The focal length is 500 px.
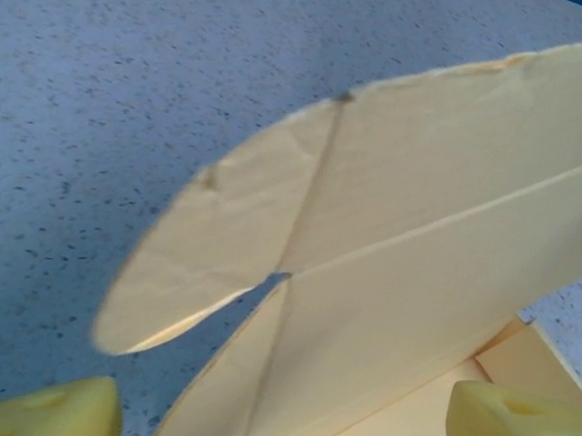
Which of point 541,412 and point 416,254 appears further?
point 416,254

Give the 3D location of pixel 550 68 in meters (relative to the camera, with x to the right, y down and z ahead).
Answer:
(0.041, -0.024, 0.079)

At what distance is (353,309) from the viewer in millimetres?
106

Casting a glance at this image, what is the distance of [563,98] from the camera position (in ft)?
0.289

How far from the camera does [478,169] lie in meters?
0.090

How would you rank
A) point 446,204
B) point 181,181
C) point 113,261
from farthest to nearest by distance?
point 181,181, point 113,261, point 446,204

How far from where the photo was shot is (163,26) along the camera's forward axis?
0.325m

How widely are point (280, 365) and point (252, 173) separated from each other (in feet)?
0.191

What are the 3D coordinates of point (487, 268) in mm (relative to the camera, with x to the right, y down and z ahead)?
(53, 14, 135)

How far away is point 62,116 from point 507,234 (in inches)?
9.17

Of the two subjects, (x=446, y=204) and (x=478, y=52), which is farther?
(x=478, y=52)

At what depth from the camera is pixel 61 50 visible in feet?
0.949

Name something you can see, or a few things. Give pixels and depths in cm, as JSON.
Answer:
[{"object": "lid", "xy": [442, 212], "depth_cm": 9.6}]

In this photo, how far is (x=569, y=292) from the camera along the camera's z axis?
292 mm

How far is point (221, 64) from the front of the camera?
0.320 metres

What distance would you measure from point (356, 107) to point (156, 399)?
0.570ft

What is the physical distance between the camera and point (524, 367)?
0.743ft
